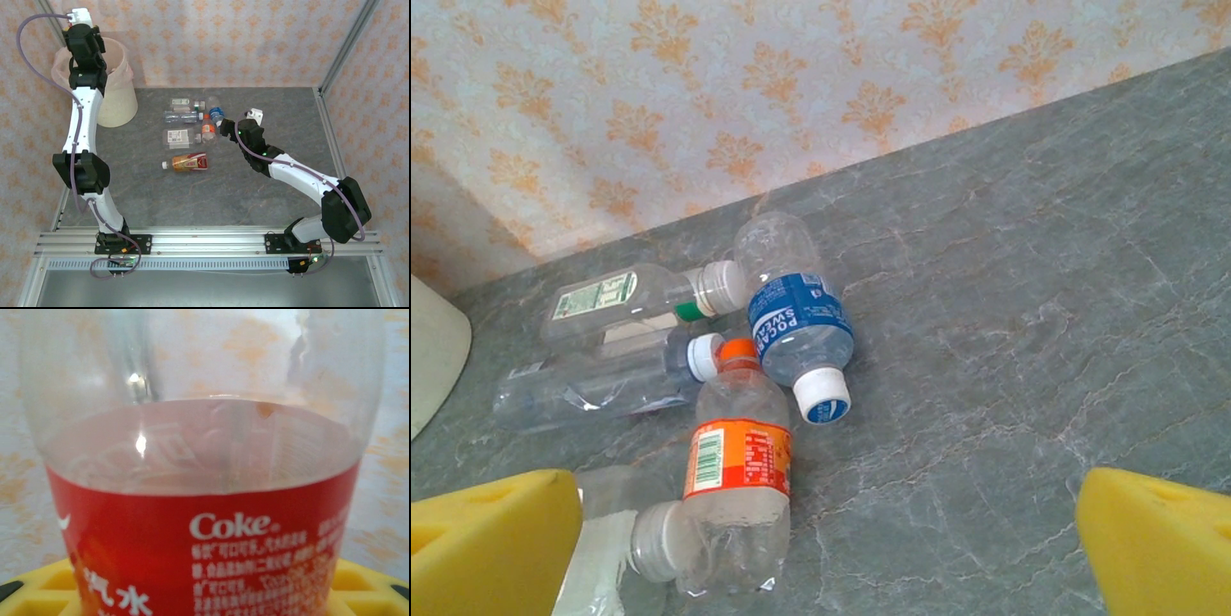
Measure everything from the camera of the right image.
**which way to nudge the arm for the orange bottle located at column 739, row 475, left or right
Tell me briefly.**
Left, that's it.

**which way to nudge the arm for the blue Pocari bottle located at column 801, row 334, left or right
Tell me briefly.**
Left, that's it.

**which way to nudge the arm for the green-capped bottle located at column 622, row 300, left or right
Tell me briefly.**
Left, that's it.

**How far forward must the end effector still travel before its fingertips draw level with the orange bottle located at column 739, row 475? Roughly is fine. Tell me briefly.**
0.13 m more.

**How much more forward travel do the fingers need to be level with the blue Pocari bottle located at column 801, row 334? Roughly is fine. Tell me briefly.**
0.19 m or so.

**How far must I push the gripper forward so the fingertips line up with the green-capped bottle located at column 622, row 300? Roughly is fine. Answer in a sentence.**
The green-capped bottle located at column 622, row 300 is 0.27 m ahead.

